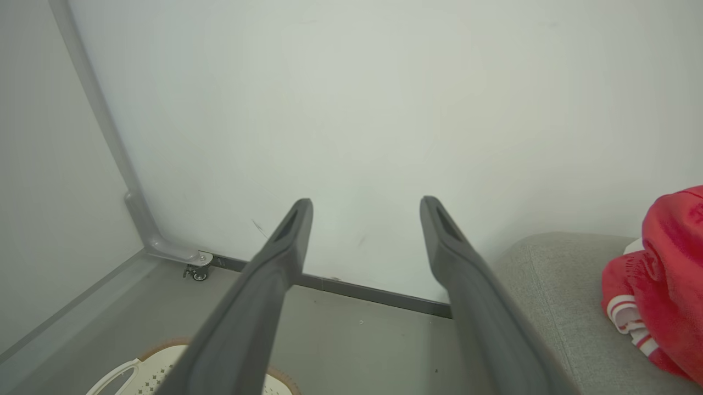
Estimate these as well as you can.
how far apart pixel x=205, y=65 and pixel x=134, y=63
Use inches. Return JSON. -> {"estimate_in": 6.7}
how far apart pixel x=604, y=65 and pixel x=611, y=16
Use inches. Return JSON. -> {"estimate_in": 2.2}
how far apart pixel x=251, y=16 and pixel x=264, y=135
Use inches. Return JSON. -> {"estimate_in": 7.6}
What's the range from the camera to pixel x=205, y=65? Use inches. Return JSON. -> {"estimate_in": 18.8}
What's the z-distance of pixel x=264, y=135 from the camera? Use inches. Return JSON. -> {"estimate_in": 20.3}
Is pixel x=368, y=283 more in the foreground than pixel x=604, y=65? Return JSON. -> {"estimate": false}
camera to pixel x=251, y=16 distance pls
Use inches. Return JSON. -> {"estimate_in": 16.3}
